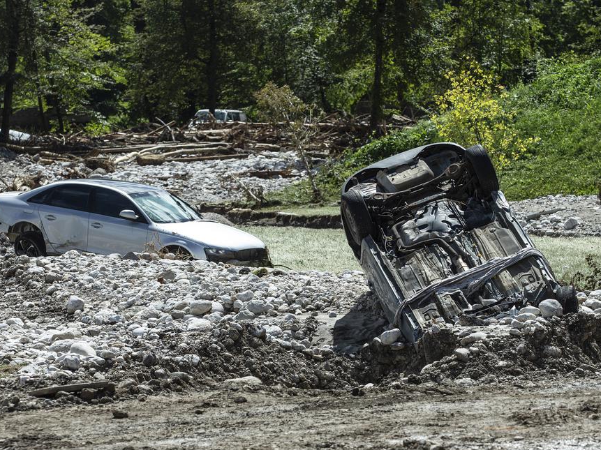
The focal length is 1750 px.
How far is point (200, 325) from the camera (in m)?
19.094
